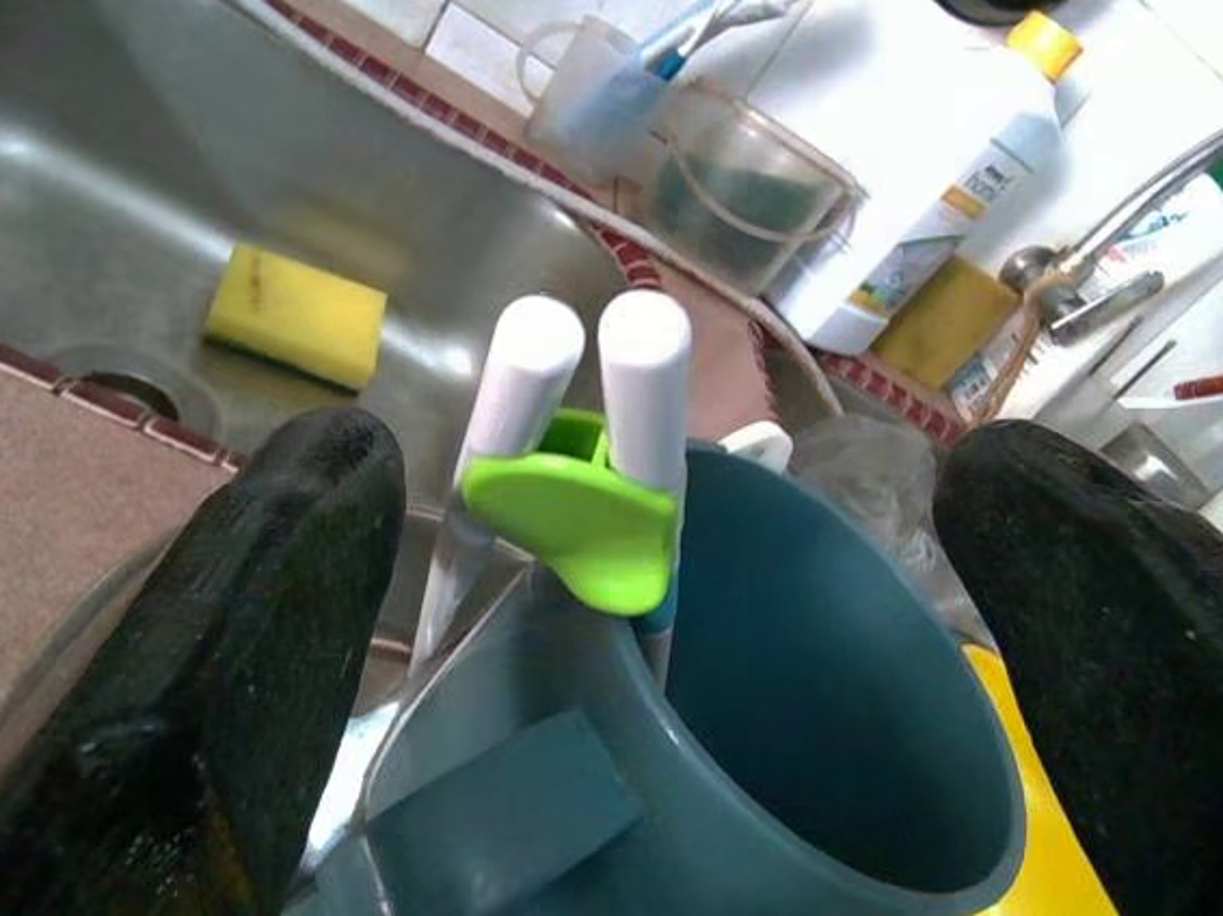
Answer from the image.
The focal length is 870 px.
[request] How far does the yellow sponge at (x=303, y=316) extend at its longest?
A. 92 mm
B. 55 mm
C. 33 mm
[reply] A
